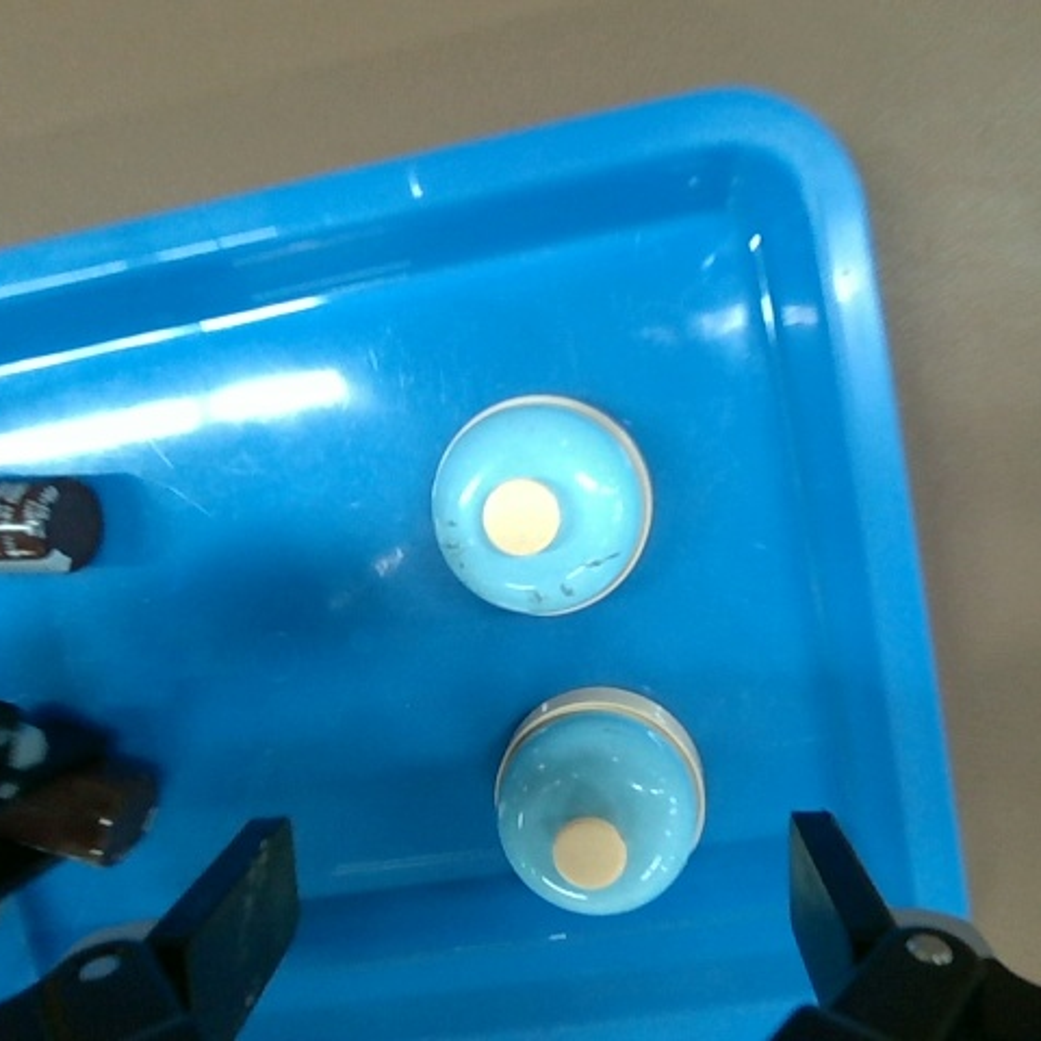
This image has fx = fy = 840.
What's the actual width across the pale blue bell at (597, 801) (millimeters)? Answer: 61 mm.
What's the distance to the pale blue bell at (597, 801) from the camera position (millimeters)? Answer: 227 mm.
